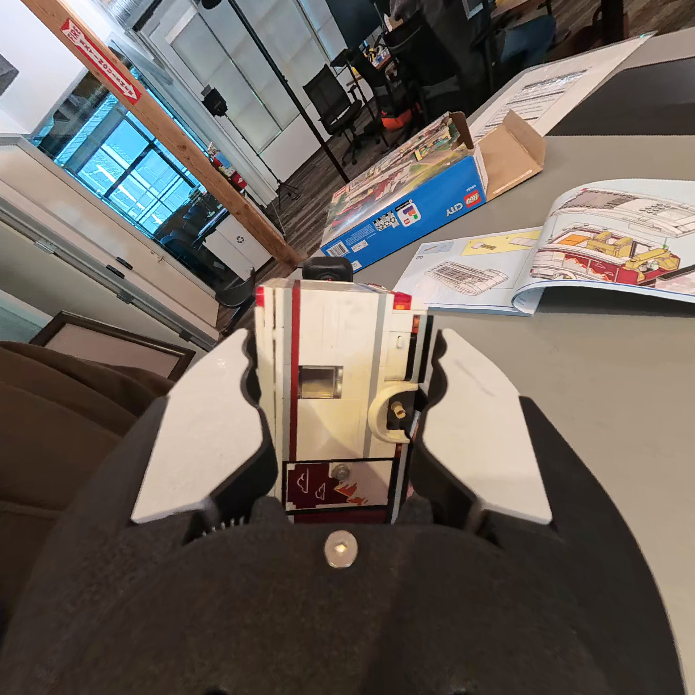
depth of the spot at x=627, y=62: 0.426 m.
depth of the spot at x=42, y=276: 2.389 m.
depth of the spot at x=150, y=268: 3.312 m.
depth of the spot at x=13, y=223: 2.303 m.
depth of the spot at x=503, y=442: 0.073 m.
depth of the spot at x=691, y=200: 0.237 m.
